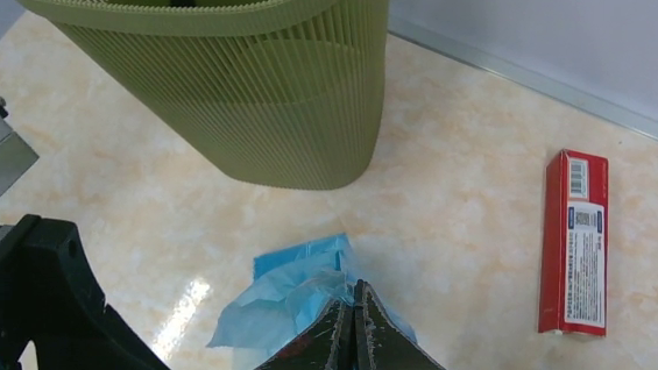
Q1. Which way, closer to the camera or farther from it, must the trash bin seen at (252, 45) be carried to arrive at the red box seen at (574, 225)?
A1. Farther

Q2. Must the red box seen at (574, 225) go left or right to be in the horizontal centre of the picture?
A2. Left

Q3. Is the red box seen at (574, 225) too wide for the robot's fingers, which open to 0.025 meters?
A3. Yep

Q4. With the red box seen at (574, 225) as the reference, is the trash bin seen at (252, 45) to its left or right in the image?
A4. Left

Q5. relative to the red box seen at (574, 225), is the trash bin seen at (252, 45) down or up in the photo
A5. Up

